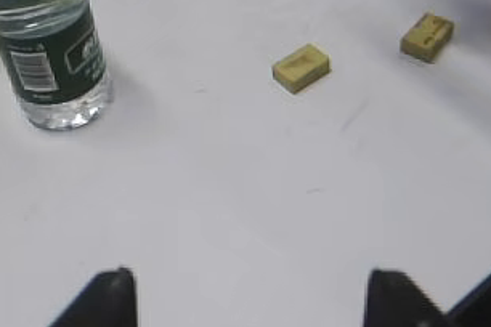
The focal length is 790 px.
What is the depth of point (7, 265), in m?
0.423
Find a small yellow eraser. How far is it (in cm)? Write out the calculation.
Pixel: (305, 64)
Edge pixels: (280, 81), (324, 55)
Span in pixels = sqrt((324 - 280)^2 + (81 - 55)^2) = 51 px
Real span: about 3.4 cm
Depth = focal length * real span / span in pixels = 790 * 3.4 / 51 = 52.7 cm
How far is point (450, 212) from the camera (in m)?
0.424
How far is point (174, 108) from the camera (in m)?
0.493
